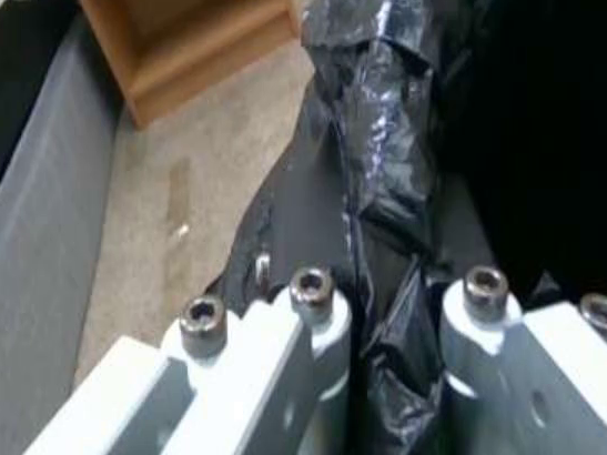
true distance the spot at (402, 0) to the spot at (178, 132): 1.03 m.
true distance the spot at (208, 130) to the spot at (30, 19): 0.38 m.
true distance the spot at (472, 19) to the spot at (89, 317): 0.80 m.
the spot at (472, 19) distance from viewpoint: 0.14 m.
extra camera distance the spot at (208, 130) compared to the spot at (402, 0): 0.94 m.
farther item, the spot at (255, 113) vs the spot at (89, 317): The spot at (255, 113).
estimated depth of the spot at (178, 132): 1.11 m.
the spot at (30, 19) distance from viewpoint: 1.03 m.
